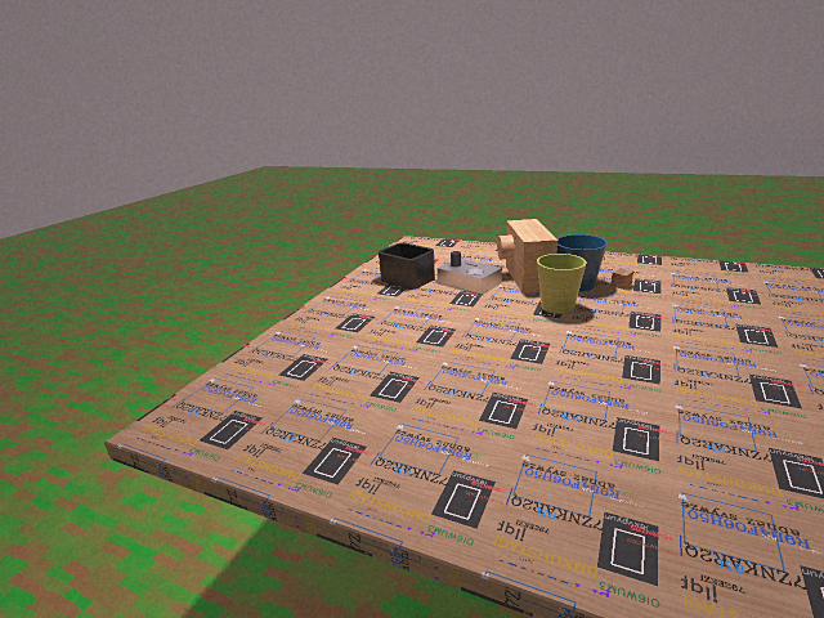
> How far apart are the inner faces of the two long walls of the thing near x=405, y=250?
6.5 cm
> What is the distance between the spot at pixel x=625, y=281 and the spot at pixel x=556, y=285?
18.1 cm
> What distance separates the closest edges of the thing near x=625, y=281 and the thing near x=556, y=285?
10.9 cm
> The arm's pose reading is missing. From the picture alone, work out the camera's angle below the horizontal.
25°
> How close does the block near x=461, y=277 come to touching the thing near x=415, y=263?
1.3 cm
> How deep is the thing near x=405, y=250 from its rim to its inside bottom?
5.4 cm
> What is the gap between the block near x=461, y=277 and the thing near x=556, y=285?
10.8 cm
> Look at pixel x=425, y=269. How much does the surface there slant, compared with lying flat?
90°
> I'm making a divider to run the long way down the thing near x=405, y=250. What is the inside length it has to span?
8.4 cm
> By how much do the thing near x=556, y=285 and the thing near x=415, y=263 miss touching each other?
22.3 cm
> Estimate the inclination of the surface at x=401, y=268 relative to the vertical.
0°
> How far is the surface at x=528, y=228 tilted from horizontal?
0°
